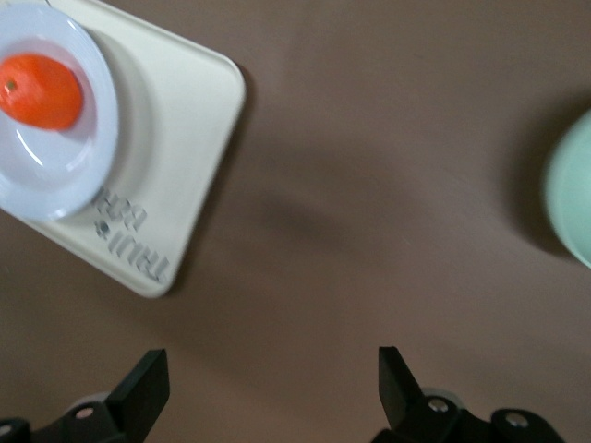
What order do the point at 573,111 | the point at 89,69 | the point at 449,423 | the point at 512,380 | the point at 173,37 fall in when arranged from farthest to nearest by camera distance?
1. the point at 89,69
2. the point at 173,37
3. the point at 512,380
4. the point at 573,111
5. the point at 449,423

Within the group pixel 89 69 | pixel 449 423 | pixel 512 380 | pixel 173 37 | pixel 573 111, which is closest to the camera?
pixel 449 423

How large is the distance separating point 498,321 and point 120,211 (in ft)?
1.301

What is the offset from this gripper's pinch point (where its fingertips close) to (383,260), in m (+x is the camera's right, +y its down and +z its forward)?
(0.090, -0.025, 0.166)

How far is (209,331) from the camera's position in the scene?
38.9 cm

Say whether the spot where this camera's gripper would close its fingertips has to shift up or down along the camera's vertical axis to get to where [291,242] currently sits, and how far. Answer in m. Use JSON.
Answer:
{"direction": "up", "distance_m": 0.041}

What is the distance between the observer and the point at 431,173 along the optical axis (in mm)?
310

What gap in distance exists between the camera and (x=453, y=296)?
0.317m

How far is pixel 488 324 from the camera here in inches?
12.31

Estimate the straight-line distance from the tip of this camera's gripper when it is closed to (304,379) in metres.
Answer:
0.227

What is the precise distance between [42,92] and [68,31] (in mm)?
85

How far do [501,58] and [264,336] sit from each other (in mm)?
331

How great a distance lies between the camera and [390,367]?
13.0 centimetres

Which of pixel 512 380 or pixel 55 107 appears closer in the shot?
pixel 512 380

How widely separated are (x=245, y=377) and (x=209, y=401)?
0.058m

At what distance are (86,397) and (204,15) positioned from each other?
470 mm

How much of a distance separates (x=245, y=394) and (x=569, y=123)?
1.291 feet

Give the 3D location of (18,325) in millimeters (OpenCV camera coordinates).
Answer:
(-364, 134, 462)

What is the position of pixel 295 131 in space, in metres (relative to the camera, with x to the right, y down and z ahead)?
(-0.003, -0.086, 0.337)

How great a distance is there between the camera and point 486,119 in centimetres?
29.3

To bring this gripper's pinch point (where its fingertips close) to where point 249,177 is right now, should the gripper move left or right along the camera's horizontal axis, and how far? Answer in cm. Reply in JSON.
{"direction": "left", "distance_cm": 3.7}

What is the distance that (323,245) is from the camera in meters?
0.344

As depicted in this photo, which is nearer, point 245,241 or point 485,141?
point 485,141

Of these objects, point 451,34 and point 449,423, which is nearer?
point 449,423

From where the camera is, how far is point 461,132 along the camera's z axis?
29.9cm

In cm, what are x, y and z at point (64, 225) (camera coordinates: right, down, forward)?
(-27.8, 0.3, 42.2)

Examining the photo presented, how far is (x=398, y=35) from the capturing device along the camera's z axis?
0.303 metres
